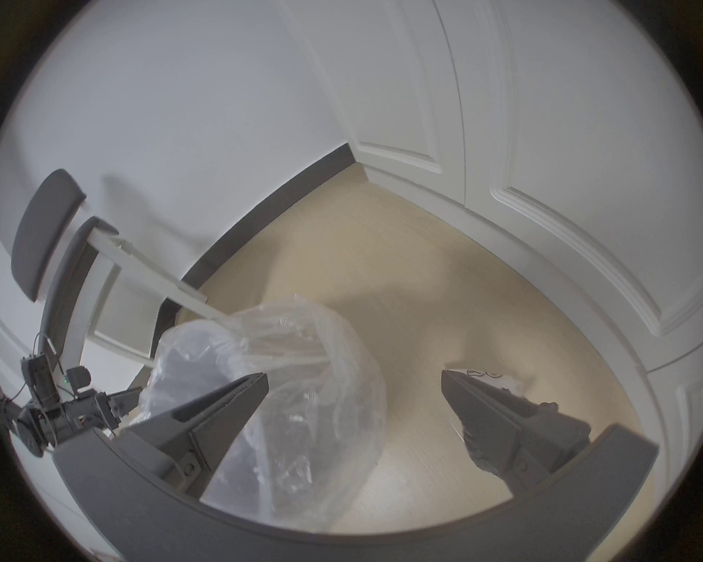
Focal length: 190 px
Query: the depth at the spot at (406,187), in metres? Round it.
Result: 0.44 m from the camera.
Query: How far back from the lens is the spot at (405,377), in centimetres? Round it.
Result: 28 cm from the camera.
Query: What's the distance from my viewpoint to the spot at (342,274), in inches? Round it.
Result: Looks like 17 in.
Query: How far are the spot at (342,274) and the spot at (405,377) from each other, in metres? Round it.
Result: Close to 0.25 m.
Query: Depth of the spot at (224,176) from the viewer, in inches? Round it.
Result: Around 21 in.
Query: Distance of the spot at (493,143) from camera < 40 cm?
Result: yes
